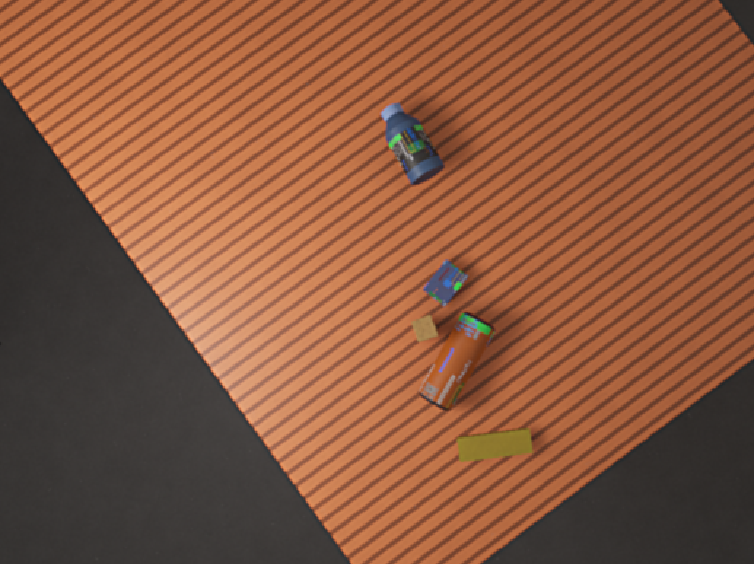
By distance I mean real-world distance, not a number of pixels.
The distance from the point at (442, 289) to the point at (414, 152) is 19.4 cm.
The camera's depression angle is 83 degrees.
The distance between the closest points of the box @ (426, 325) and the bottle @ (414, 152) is 18.7 cm.
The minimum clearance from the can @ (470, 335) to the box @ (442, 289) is 2.5 cm.
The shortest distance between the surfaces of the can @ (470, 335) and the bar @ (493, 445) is 4.2 cm.
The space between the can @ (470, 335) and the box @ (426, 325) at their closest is 1.4 cm.
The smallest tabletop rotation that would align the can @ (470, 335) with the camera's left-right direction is 60 degrees.
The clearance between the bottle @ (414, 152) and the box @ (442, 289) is 11.5 cm.
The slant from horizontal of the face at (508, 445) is 0 degrees.
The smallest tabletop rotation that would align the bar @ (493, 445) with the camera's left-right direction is 7 degrees.
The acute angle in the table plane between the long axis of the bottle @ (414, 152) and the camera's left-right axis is 61 degrees.
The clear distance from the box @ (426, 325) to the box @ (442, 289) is 2.3 cm.
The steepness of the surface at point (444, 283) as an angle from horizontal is 0 degrees.
